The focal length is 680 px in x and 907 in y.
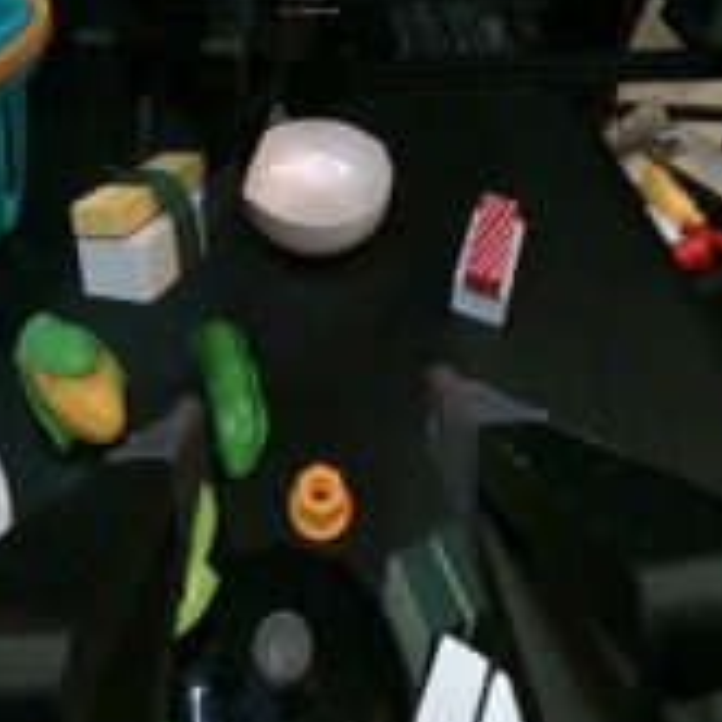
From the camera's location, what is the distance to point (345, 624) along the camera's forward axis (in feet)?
1.079

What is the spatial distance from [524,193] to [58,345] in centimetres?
37.7

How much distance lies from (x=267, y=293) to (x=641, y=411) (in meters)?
0.249

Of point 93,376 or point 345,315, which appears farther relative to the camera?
point 345,315

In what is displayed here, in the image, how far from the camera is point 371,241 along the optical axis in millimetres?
521

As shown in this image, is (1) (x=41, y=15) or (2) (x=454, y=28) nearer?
(1) (x=41, y=15)

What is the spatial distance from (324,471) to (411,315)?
0.133m

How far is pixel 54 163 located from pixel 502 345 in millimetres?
376

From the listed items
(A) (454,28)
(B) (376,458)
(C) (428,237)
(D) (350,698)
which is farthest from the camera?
(A) (454,28)

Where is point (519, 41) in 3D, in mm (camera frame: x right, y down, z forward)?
(168, -256, 726)

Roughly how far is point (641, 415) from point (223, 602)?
26.9 cm

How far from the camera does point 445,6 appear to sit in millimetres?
783

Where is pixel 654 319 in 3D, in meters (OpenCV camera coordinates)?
(0.203, -0.022, 0.489)

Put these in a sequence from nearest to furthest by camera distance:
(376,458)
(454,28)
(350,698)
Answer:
1. (350,698)
2. (376,458)
3. (454,28)

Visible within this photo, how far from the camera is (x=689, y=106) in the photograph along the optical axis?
107.0 centimetres

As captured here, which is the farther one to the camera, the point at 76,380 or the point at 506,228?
the point at 506,228

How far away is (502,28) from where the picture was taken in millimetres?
755

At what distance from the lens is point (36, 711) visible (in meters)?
0.068

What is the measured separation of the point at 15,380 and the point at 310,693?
241 millimetres

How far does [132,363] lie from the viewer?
0.425 metres

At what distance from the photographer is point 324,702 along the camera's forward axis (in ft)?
0.980

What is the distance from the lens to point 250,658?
30.5cm

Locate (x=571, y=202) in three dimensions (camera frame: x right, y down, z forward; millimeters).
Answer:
(171, -98, 567)
